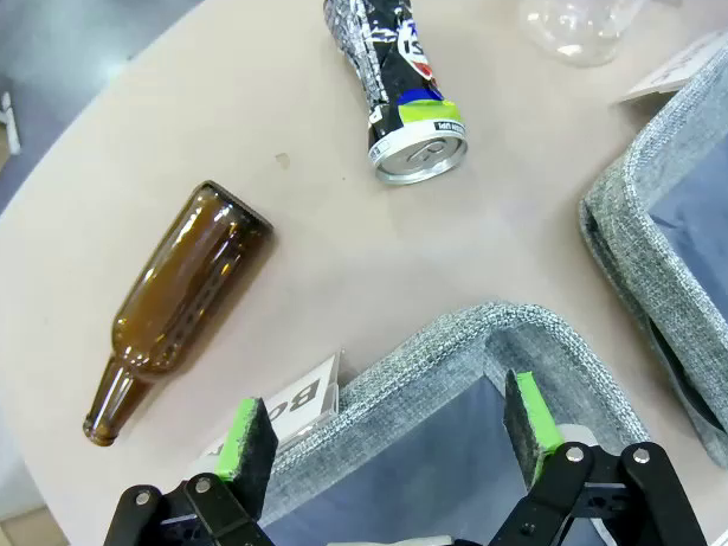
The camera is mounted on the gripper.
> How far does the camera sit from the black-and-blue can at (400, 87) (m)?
Roughly 0.217 m from the viewpoint.
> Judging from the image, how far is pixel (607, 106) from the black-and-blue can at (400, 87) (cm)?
Around 14.6 cm, point to point.
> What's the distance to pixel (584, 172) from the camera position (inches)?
Depth: 9.4 in.
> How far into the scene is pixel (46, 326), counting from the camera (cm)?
Around 29.0 cm.
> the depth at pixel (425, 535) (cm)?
The depth is 22.6 cm.
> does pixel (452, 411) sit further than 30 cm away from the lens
no
